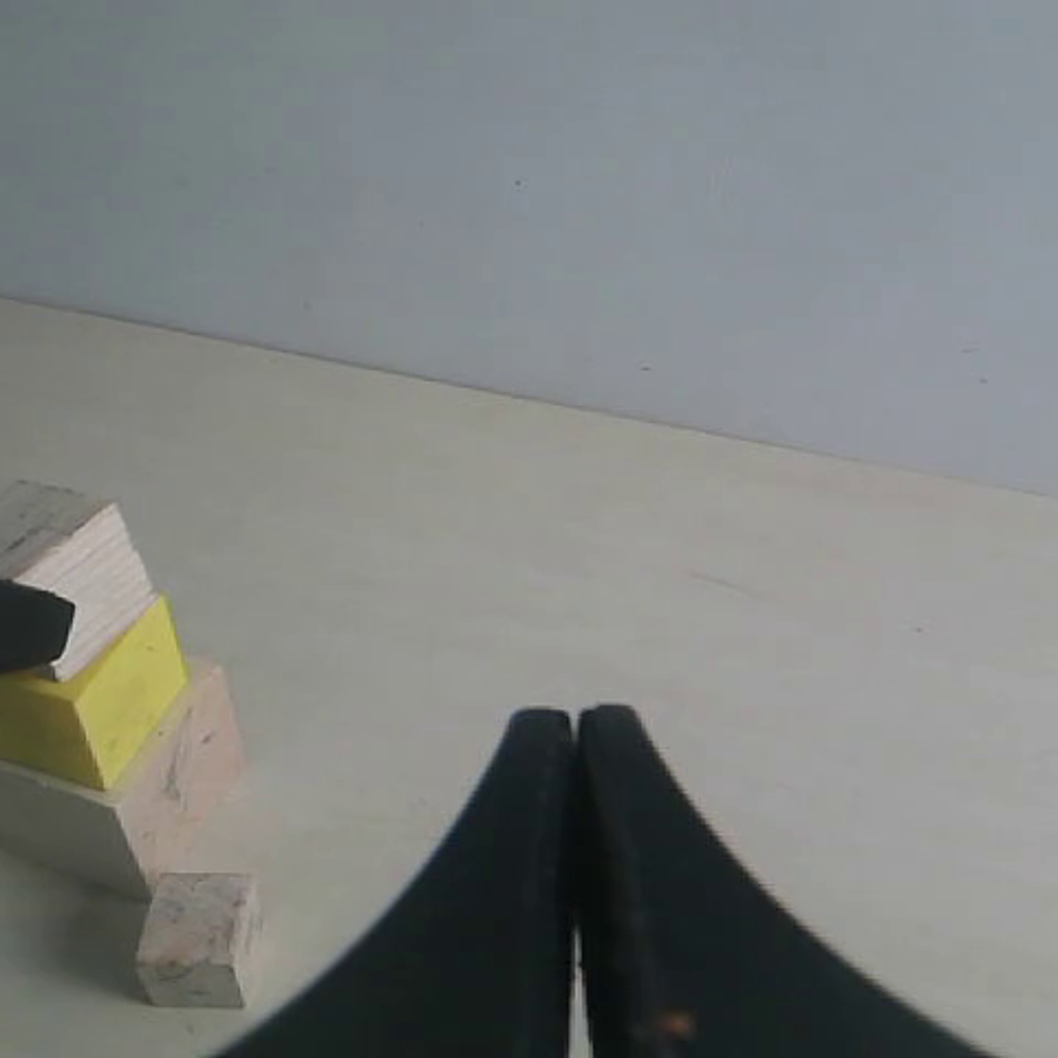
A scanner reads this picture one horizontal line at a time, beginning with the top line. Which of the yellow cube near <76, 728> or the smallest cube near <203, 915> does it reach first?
the yellow cube
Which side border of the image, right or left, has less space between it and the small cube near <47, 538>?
left
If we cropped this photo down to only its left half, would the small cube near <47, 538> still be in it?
yes
